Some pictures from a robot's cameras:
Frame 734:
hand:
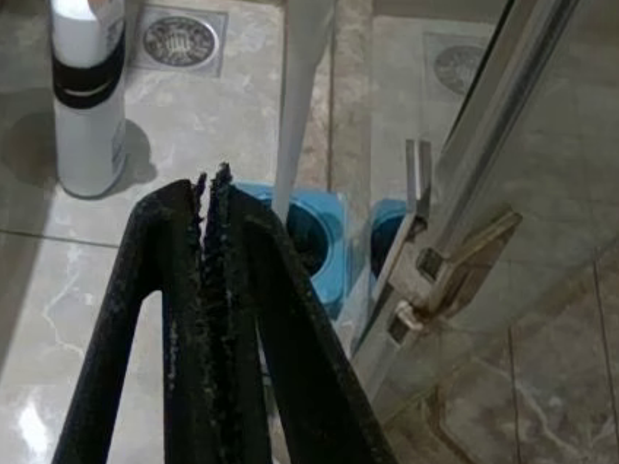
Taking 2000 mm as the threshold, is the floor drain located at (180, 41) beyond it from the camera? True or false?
false
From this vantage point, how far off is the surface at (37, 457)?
about 735 mm
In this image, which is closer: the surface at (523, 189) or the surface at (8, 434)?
the surface at (523, 189)
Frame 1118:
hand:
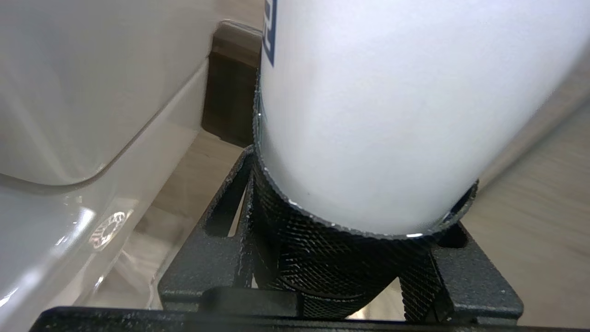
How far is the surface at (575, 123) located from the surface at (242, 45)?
about 326 mm
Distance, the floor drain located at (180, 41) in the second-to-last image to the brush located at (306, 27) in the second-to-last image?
about 536 mm
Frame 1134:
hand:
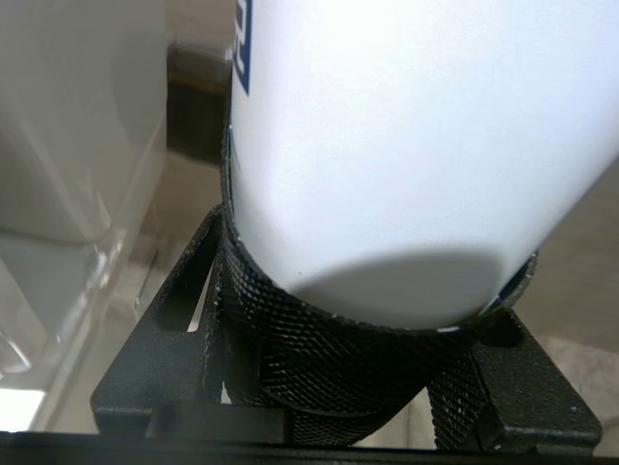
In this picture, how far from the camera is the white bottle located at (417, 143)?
about 49 mm
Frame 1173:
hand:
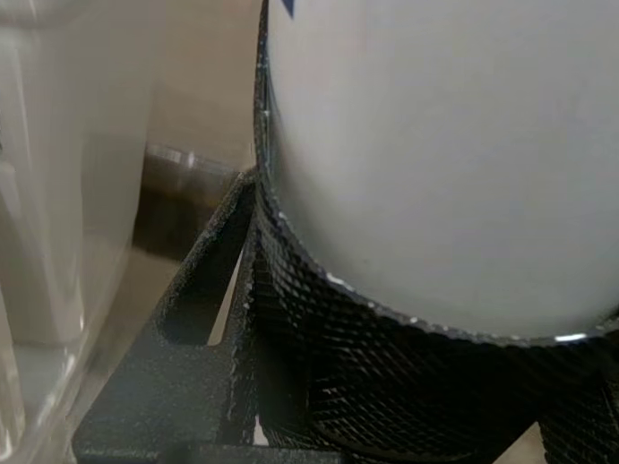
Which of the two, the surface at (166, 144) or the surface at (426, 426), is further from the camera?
the surface at (166, 144)
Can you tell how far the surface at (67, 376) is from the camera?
about 402 mm
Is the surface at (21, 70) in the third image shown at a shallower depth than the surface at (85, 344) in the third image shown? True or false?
true
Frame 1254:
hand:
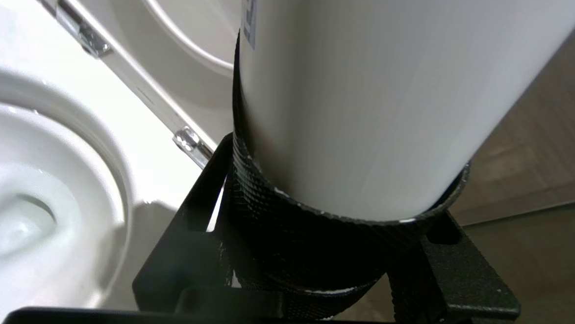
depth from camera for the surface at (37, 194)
about 412 mm
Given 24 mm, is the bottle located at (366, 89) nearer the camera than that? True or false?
false
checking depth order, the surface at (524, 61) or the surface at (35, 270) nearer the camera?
the surface at (524, 61)
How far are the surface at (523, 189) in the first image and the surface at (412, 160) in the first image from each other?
about 92 mm
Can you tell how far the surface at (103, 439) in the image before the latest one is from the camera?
about 68 mm
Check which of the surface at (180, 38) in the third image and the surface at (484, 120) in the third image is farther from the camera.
the surface at (180, 38) in the third image
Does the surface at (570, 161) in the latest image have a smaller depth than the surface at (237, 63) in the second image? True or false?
false
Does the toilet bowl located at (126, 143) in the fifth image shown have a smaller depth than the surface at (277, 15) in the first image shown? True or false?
true
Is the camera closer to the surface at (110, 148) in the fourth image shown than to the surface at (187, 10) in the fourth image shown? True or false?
true
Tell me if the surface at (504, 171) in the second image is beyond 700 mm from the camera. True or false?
false
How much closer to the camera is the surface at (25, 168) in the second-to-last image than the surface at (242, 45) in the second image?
46 mm
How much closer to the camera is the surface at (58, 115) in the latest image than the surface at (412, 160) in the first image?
199 mm
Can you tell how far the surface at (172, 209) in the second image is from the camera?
about 591 mm
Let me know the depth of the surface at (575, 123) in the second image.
about 266 mm
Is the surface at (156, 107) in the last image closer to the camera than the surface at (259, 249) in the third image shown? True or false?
false
